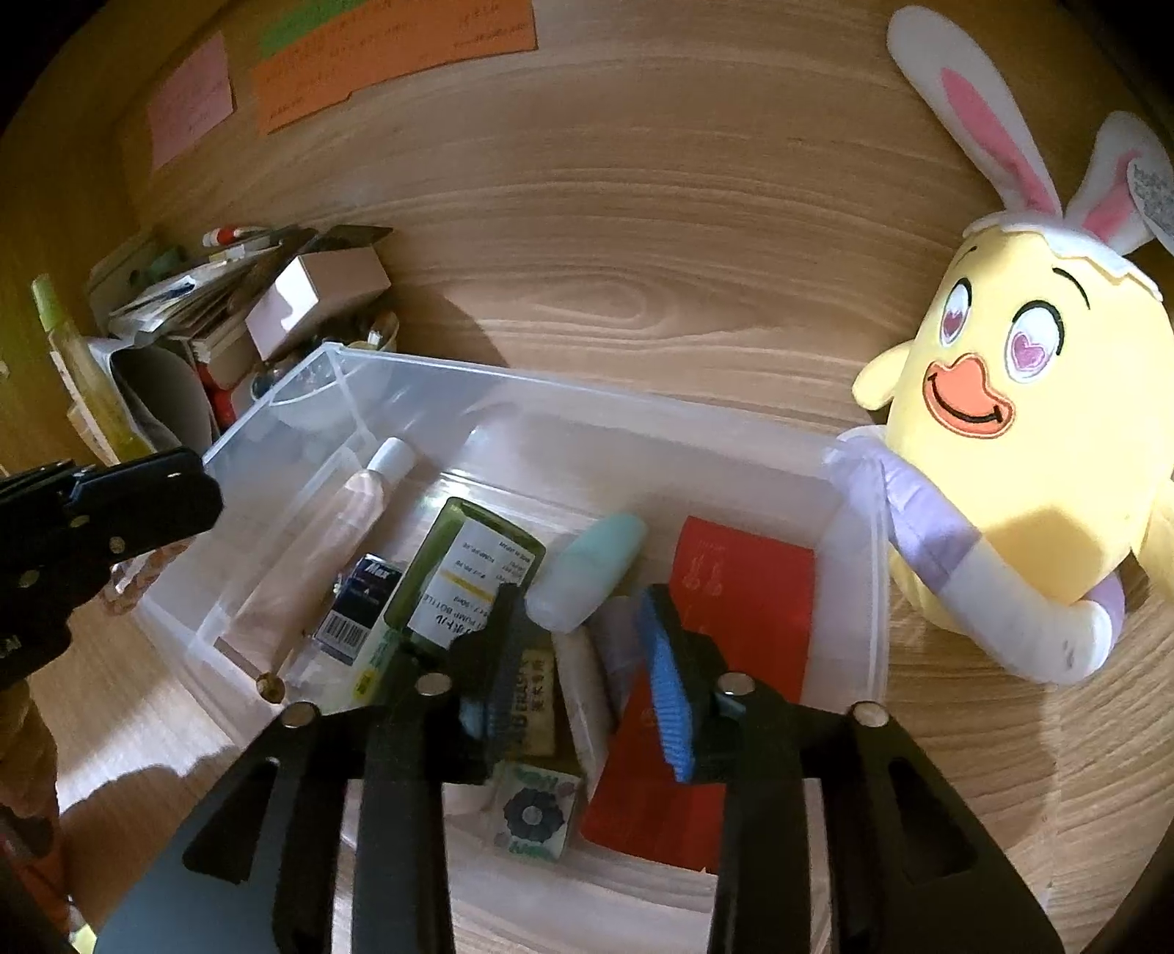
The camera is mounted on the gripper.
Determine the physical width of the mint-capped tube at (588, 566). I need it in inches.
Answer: 0.9 in
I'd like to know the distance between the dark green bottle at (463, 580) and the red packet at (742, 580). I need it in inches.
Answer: 3.8 in
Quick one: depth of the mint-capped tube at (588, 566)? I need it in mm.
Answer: 162 mm
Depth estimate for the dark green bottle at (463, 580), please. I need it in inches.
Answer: 5.5 in
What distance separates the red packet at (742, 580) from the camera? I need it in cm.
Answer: 15.2 cm
